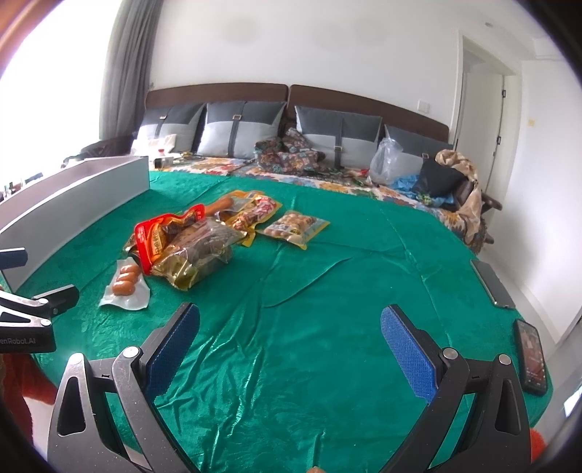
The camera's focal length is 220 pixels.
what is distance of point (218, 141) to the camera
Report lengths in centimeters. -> 132.5 centimeters.
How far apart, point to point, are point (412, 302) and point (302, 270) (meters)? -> 0.168 meters.
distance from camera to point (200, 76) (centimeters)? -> 135.4 centimeters.
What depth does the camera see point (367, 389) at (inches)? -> 6.4 inches.
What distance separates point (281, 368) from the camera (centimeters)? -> 18.1 centimeters.
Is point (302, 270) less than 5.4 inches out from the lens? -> No.
